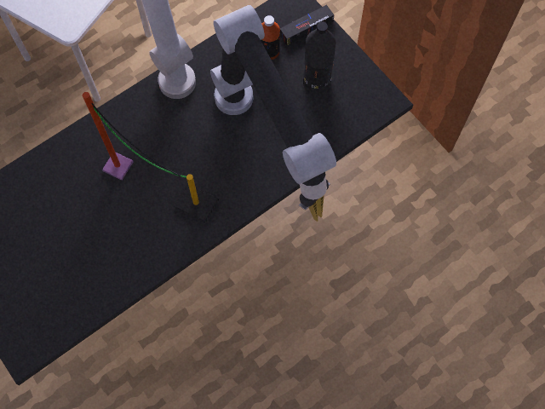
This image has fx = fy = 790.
Prompt: Estimate how far from the lens the box located at (306, 25) is. Round it. Don't use digits.
Response: two hundred fifty-four centimetres

Prompt: Estimate depth: the bottle located at (271, 37). Round it. Don't use digits.
Response: two hundred forty-two centimetres

Prompt: Please identify which of pixel (262, 115) and pixel (246, 48) is nearest the camera.
Response: pixel (246, 48)

